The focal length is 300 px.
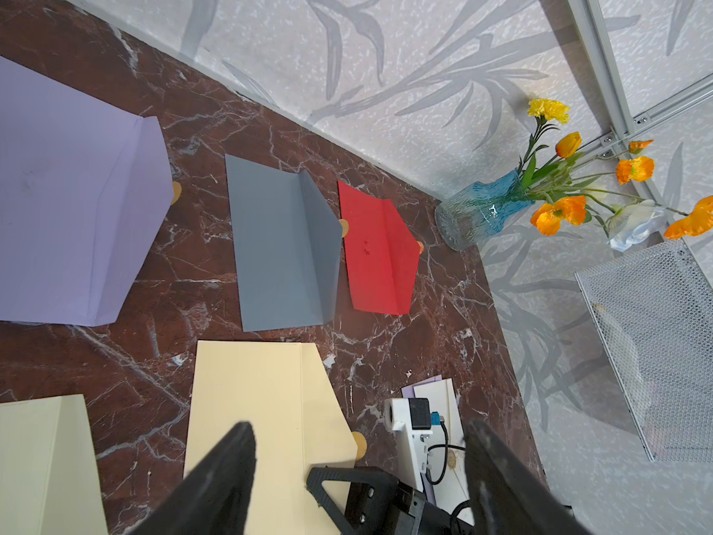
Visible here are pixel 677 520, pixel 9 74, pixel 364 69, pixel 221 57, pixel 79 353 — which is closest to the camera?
pixel 79 353

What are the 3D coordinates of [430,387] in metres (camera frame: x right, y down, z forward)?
(0.125, 0.188, 0.501)

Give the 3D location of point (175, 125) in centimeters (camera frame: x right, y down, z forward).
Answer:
(-21.7, -15.9, 36.1)

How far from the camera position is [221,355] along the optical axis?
1.008 feet

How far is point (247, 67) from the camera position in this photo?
1.497 feet

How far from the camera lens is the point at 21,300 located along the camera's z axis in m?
0.227

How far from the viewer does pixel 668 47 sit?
537mm

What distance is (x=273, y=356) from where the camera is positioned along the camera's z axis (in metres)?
0.341

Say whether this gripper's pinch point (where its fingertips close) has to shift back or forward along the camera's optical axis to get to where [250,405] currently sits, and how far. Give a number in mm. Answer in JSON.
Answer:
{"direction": "forward", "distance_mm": 213}

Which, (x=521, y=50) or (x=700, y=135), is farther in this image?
(x=700, y=135)

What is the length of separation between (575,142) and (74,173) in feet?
2.295

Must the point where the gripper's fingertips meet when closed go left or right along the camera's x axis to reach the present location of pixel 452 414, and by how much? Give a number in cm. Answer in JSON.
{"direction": "right", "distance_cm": 16.6}

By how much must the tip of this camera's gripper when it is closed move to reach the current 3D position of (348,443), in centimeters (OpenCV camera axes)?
(-1.0, 14.5, 26.1)

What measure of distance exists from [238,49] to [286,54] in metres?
0.067

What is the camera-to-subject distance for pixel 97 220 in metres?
0.274

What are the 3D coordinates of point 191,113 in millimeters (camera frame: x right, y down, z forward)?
(-208, -182, 381)

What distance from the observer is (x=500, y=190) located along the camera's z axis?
649 mm

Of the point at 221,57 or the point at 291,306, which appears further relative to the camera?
the point at 221,57

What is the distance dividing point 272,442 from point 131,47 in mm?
453

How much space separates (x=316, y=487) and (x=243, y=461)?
0.856 feet

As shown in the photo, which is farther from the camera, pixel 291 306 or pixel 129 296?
pixel 291 306

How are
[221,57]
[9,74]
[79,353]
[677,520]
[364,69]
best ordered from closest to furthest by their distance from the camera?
[79,353] → [9,74] → [221,57] → [364,69] → [677,520]

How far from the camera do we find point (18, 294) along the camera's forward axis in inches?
8.94

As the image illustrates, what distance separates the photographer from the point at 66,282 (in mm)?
246

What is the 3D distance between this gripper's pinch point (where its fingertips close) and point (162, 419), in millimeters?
246

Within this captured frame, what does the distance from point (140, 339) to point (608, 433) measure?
0.895 m

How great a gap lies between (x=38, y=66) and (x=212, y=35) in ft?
0.665
